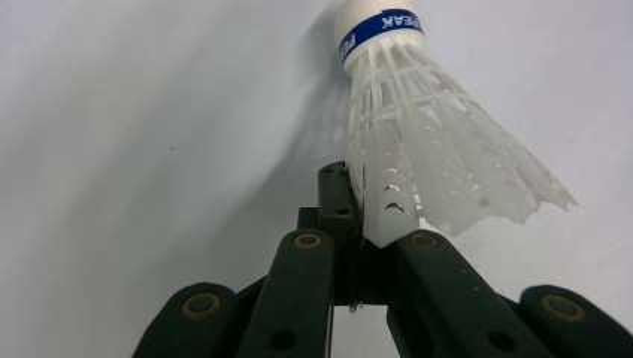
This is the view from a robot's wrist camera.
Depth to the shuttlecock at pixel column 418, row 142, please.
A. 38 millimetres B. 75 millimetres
B.
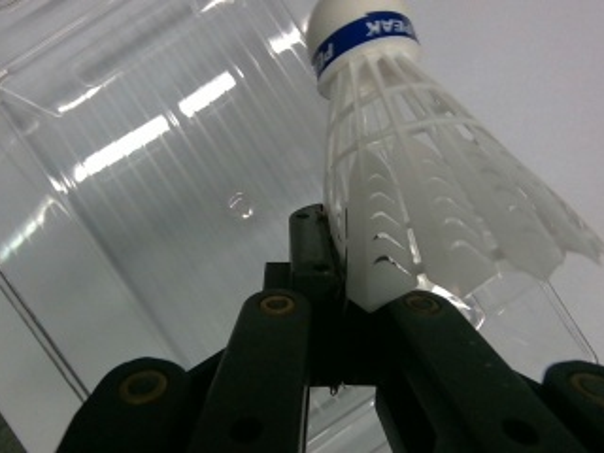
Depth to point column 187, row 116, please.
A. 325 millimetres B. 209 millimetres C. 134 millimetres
B.
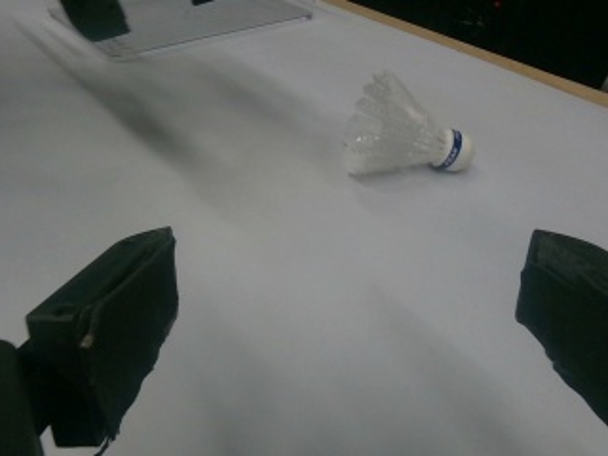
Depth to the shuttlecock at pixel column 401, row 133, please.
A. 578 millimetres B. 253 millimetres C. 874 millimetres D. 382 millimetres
B.
